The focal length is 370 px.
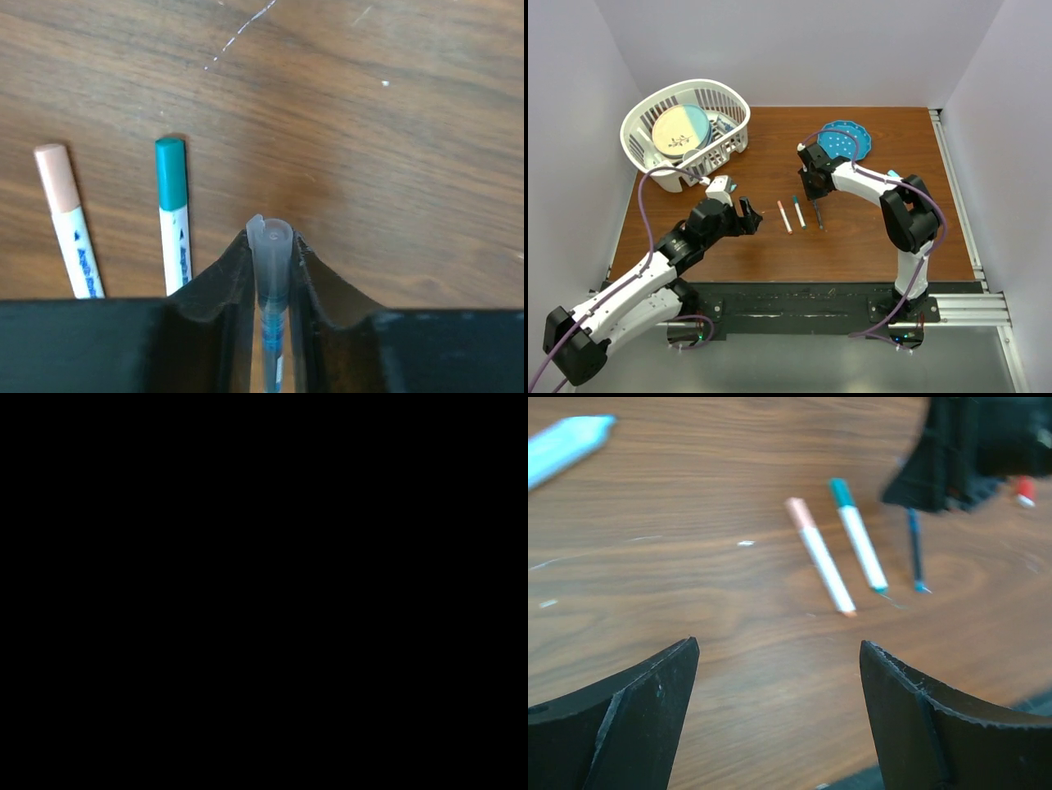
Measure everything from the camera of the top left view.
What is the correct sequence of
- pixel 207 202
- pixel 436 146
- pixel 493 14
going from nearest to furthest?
pixel 493 14
pixel 436 146
pixel 207 202

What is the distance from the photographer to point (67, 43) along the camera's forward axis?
148 millimetres

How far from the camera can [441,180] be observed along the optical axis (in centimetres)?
15.6

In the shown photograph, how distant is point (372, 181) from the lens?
0.159 m

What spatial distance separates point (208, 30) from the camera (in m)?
0.141

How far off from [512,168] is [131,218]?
0.568 feet

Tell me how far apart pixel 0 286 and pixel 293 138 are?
18.2cm

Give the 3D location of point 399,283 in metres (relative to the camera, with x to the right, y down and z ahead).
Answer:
(0.068, 0.043, 0.180)

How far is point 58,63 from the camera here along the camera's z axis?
0.152m

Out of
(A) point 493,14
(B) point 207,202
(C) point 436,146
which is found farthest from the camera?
(B) point 207,202

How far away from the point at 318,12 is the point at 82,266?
6.25 inches

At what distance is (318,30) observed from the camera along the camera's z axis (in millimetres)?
137

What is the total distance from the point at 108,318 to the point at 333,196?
0.139 m

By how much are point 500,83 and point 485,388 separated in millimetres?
144

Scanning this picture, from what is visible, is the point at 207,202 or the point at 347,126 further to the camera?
the point at 207,202

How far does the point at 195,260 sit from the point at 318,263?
0.317 ft

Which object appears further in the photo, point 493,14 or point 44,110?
point 44,110

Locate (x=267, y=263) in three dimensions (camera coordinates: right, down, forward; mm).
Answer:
(2, 23, 128)

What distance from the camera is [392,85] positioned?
14.2cm

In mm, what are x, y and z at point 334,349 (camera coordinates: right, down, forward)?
(10, 21, 50)

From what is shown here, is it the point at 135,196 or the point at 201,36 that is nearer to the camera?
the point at 201,36

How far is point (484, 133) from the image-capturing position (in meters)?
0.146

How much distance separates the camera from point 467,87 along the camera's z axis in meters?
0.139
